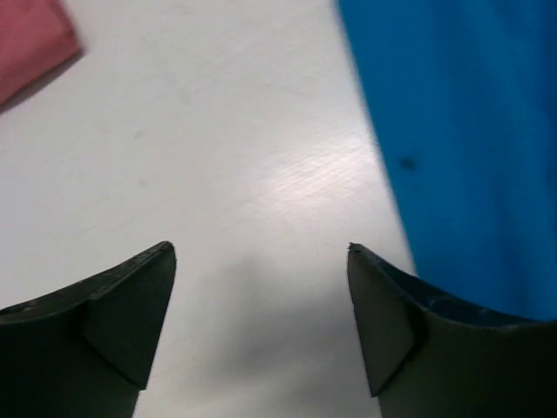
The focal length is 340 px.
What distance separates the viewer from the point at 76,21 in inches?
10.05

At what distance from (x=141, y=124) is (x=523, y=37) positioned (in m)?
0.23

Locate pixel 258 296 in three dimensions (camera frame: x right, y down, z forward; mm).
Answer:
(-9, 52, 212)

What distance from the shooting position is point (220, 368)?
0.21 metres

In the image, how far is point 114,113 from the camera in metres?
0.24

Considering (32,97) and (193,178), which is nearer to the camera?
(193,178)

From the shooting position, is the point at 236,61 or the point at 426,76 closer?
the point at 426,76

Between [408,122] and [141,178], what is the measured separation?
174mm

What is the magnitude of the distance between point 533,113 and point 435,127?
47 mm

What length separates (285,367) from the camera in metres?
0.21

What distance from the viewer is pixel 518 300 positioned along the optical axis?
0.17 meters

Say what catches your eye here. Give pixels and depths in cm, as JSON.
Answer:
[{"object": "salmon shirt", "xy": [27, 43], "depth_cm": 23.4}]

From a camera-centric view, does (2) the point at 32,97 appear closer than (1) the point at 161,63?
No

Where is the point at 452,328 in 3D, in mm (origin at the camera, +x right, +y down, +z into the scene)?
(33, 21, 61)

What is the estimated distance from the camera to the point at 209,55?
228 mm

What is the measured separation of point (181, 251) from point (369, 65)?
0.534 ft

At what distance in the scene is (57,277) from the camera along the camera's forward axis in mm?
248

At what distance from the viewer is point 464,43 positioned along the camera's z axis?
180 millimetres
